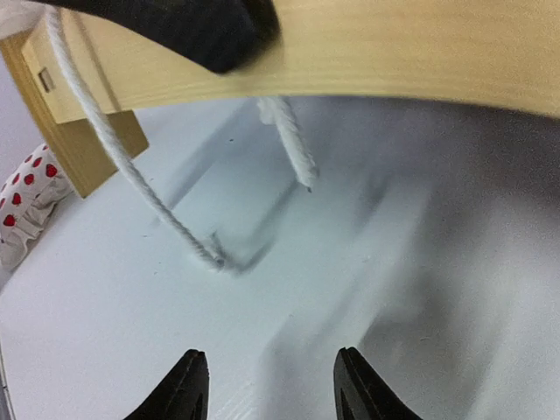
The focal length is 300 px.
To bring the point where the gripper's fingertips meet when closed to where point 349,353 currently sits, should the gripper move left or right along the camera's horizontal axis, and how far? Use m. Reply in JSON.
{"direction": "right", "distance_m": 0.025}

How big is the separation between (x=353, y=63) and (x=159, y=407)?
8.7 cm

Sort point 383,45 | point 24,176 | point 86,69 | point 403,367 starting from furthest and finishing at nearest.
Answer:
point 24,176 > point 403,367 > point 86,69 > point 383,45

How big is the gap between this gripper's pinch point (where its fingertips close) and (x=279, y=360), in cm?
5.1

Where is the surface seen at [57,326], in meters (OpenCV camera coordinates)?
(-0.186, 0.100, 0.200)

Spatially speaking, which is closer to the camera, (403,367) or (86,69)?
(86,69)

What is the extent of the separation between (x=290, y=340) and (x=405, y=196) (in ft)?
0.36

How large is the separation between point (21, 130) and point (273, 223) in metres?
0.48

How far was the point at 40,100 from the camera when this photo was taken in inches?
5.04

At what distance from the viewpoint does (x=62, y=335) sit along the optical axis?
19.2 centimetres

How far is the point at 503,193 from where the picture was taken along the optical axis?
5.89 inches

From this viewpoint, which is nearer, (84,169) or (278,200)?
(84,169)

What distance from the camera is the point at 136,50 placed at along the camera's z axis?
0.239 ft

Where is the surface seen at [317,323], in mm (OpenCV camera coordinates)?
(22, 57, 145)

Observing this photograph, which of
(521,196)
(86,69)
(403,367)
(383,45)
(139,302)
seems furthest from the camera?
(139,302)

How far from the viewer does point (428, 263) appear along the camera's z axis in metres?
0.14

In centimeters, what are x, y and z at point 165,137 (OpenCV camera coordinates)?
(-12.6, -8.5, 33.1)

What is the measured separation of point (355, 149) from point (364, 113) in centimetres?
4.8

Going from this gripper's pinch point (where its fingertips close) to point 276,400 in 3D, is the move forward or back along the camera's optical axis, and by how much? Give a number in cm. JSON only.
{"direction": "forward", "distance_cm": 3.2}

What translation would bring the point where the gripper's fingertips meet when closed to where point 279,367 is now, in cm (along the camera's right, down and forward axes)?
(0.4, 2.6, 4.2)

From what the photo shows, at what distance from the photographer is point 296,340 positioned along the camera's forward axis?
142mm

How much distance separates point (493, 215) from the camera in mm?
144

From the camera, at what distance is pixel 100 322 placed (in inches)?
7.44

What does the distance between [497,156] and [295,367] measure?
0.617ft

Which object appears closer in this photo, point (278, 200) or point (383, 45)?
point (383, 45)

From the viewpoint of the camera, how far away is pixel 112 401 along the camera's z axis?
0.476ft

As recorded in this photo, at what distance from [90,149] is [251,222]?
0.384ft
